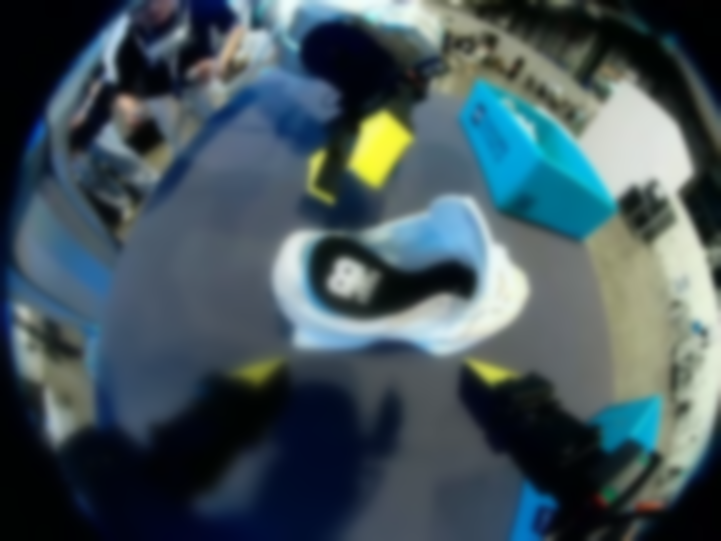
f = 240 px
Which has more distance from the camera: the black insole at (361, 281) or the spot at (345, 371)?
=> the spot at (345, 371)
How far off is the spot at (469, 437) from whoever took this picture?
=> 21.7 centimetres
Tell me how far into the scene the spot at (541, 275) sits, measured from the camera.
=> 34.2 centimetres
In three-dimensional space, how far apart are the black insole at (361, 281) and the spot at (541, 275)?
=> 34.0 centimetres
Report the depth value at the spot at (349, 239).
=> 18.3 centimetres
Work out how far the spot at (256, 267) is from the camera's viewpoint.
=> 25.7 centimetres
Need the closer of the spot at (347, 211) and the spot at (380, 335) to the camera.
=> the spot at (380, 335)
